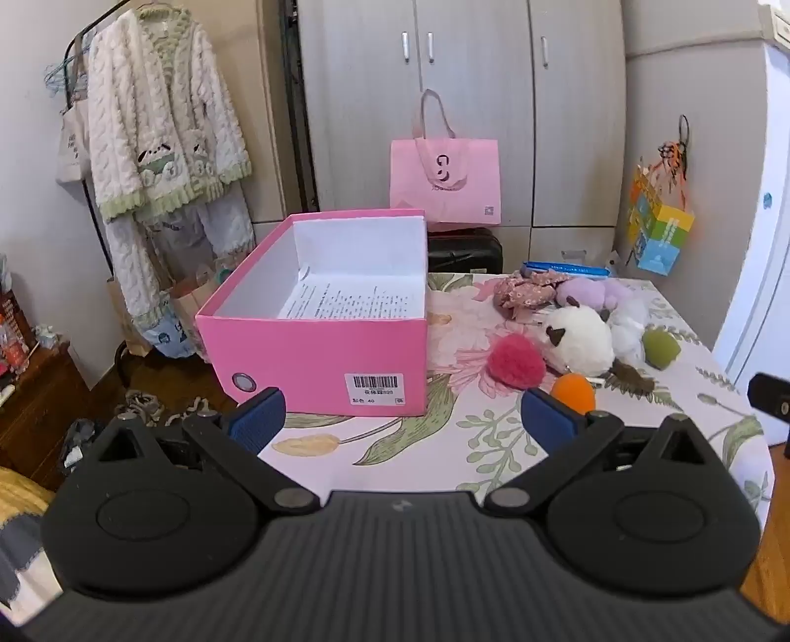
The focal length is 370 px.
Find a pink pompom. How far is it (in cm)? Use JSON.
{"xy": [517, 364], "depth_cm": 33.8}
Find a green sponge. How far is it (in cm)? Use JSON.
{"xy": [662, 348], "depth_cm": 33.9}
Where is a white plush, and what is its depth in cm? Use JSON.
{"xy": [585, 348], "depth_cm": 32.7}
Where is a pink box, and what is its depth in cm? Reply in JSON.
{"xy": [327, 341], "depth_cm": 28.6}
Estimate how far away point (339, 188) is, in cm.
111.8
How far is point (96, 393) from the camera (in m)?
1.12
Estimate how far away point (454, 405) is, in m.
0.34
